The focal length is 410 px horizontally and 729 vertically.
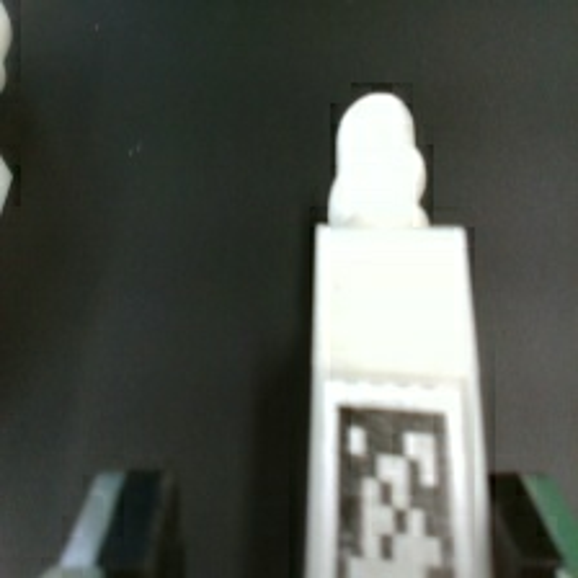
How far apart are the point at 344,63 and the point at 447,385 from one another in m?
0.084

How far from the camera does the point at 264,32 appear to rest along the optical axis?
143 millimetres

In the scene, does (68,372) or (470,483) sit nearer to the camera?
(470,483)

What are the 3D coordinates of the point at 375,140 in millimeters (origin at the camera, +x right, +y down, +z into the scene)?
(20, -19, 97)

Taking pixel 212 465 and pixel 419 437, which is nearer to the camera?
pixel 419 437

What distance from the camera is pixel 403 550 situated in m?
0.066

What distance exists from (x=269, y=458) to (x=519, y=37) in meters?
0.115

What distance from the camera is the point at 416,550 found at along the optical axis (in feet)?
0.218

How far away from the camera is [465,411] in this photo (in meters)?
0.072

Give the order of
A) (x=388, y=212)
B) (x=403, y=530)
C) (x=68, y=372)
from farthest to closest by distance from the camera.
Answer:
(x=68, y=372), (x=388, y=212), (x=403, y=530)

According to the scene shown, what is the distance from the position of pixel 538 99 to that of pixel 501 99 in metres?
0.011

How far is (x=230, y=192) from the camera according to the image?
12.5 centimetres

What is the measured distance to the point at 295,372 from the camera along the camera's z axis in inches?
4.28

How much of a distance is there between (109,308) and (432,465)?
90 millimetres

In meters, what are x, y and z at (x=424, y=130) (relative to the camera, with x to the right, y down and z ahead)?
(0.041, -0.027, 0.129)

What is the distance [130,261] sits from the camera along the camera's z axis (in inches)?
4.73

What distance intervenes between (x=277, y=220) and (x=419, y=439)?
0.207 feet

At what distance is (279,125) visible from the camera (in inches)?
5.19

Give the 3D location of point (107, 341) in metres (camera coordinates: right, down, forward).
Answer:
(-0.052, 0.009, 0.114)

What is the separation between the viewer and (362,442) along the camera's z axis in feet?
0.234

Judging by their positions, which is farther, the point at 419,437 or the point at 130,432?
the point at 130,432

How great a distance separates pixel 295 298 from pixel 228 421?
0.087 ft

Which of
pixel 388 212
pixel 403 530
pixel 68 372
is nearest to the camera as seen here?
pixel 403 530
